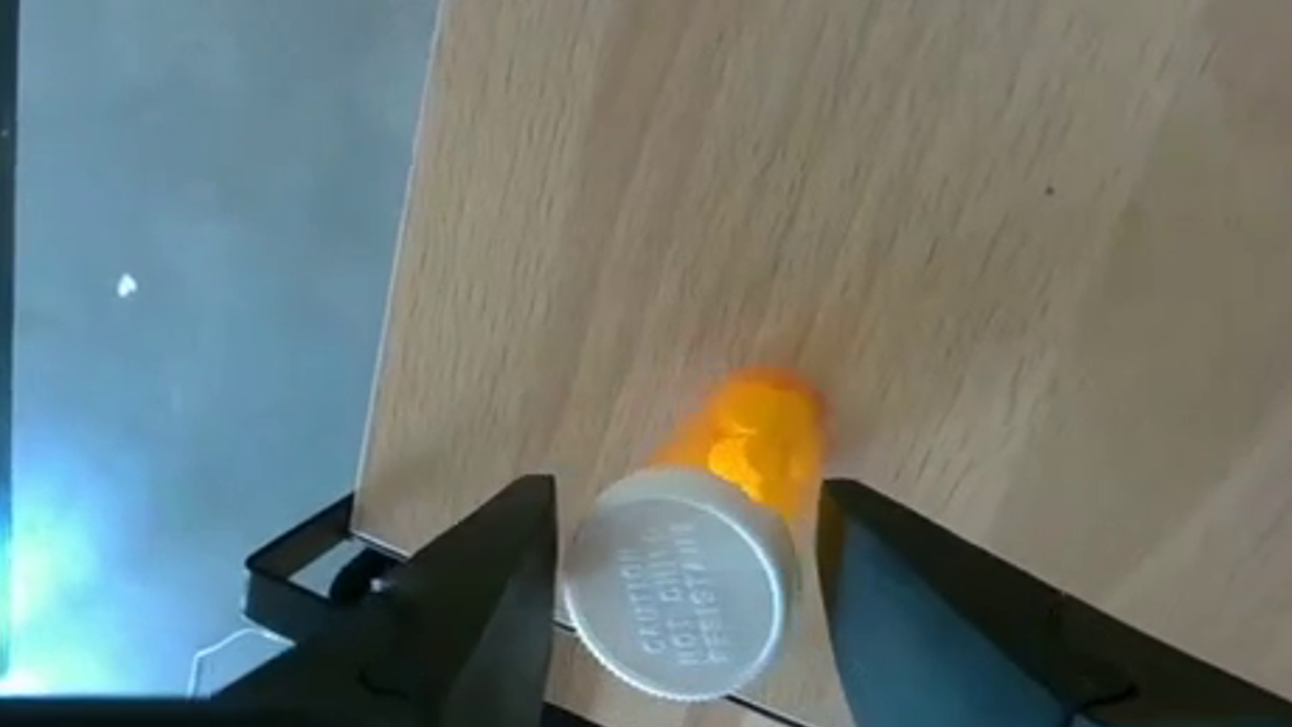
The pale cap has a width of 1.0 in.
